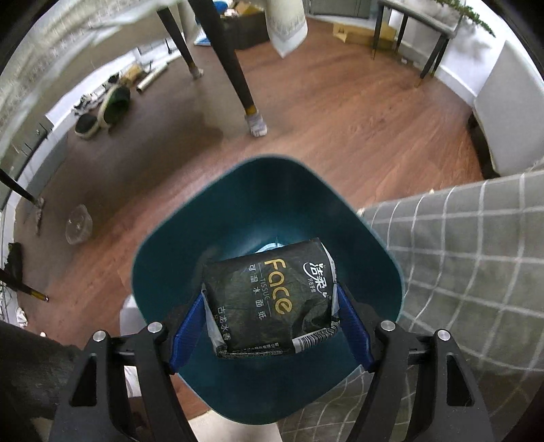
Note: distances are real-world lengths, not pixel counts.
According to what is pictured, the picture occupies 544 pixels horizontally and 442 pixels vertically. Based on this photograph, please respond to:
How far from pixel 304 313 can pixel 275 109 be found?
2.235 ft

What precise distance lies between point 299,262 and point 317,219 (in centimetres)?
16.1

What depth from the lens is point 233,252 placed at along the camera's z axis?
1.272 feet

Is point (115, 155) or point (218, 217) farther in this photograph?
point (115, 155)

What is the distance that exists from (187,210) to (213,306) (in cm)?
12.9

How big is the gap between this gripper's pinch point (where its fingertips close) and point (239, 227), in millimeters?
205

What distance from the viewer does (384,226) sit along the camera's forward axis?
230 mm

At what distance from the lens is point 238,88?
422 mm

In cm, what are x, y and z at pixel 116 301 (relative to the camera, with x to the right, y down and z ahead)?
(-42.9, 20.1, 43.4)

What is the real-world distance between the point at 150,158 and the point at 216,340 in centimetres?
67.3

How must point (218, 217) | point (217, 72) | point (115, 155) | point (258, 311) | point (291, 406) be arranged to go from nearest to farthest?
point (258, 311)
point (291, 406)
point (218, 217)
point (115, 155)
point (217, 72)

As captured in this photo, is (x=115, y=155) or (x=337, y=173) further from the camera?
(x=115, y=155)

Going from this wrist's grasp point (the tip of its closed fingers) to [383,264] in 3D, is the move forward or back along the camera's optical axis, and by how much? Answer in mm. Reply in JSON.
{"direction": "forward", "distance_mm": 54}

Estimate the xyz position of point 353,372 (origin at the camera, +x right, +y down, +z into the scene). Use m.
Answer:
(0.070, 0.124, 0.139)

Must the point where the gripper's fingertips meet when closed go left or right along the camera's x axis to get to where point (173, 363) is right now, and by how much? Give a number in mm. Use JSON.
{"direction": "left", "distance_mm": 36}

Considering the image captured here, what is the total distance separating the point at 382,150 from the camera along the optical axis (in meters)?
0.55

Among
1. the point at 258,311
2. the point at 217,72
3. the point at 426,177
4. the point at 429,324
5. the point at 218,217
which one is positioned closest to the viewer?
the point at 258,311

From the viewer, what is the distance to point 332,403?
174 millimetres

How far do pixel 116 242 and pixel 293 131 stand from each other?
624mm

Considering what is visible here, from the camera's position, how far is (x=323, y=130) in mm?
577

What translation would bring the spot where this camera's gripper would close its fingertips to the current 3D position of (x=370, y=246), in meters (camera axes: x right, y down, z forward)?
(0.097, -0.019, 0.062)

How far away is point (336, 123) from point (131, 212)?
0.69m

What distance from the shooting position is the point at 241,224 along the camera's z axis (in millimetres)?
320

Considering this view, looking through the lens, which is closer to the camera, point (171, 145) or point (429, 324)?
point (429, 324)

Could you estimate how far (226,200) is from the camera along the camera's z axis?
237 millimetres

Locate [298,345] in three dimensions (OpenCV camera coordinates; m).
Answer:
(0.013, 0.055, 0.088)

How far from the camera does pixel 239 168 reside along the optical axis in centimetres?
20.6
